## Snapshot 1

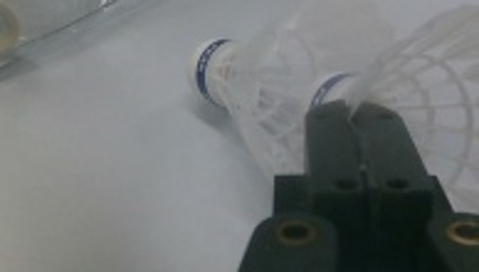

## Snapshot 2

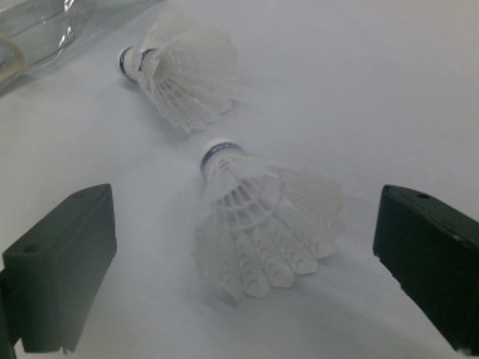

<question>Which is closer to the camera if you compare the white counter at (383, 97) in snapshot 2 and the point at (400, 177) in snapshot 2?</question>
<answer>the point at (400, 177) in snapshot 2</answer>
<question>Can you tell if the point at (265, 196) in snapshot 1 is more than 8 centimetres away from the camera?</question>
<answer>yes</answer>
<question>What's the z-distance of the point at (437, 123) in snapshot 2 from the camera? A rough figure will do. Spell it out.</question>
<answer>twenty centimetres</answer>
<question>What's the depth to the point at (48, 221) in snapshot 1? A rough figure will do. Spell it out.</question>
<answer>nineteen centimetres</answer>
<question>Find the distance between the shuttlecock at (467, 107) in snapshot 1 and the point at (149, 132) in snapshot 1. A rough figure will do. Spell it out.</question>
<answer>thirteen centimetres</answer>
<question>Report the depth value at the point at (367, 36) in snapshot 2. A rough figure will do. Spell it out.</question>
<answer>twenty-seven centimetres</answer>
